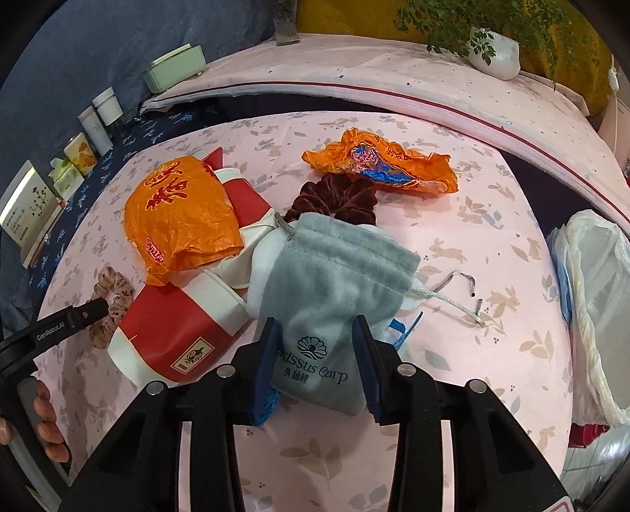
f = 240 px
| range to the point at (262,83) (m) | 0.34 |
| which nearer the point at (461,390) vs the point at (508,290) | point at (461,390) |
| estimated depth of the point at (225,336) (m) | 0.13 |
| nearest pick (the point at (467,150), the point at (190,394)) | point at (190,394) |
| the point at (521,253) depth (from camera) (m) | 0.15 |
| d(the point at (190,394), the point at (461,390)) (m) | 0.10 |
